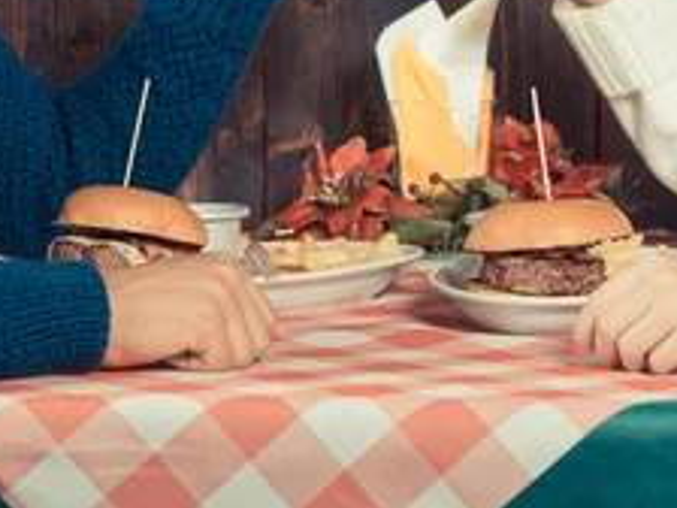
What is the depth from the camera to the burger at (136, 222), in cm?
198.4
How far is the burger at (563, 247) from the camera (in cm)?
196.0
